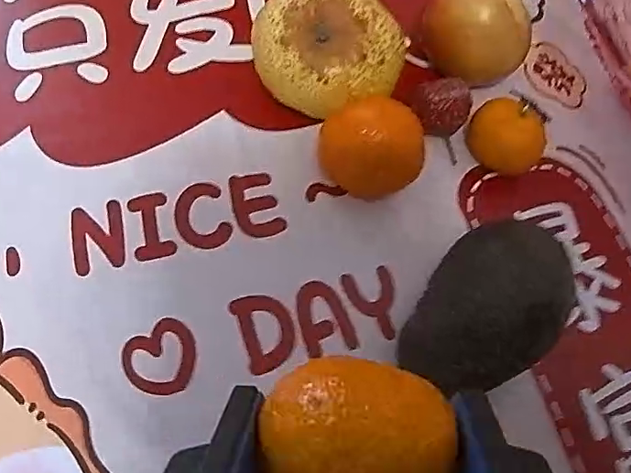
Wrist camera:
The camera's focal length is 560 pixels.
The physical width of the tangerine seen at [370, 143] comes out to 46 millimetres.
The tangerine seen at [370, 143] appears at a camera distance of 228 millimetres.
